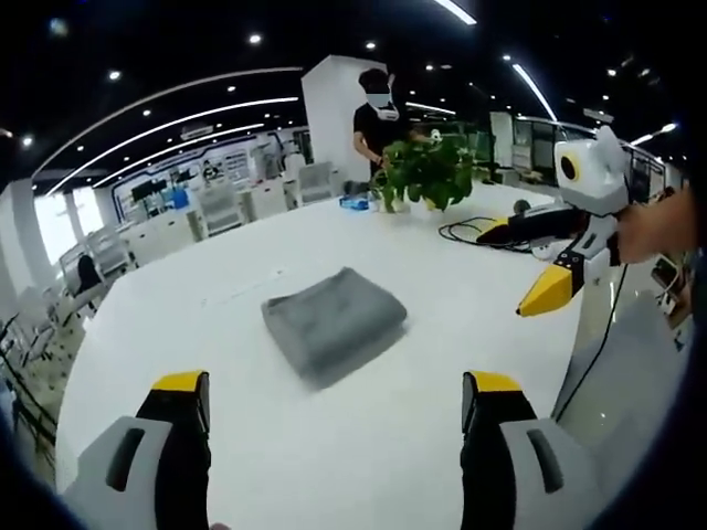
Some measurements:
nearer the camera? the point at (x=278, y=262) or the point at (x=383, y=114) The point at (x=278, y=262)
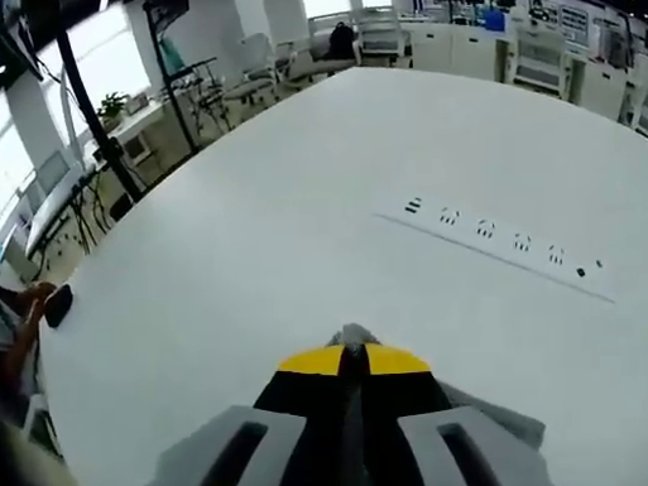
nearer the camera? the point at (x=361, y=172) or the point at (x=548, y=354) The point at (x=548, y=354)
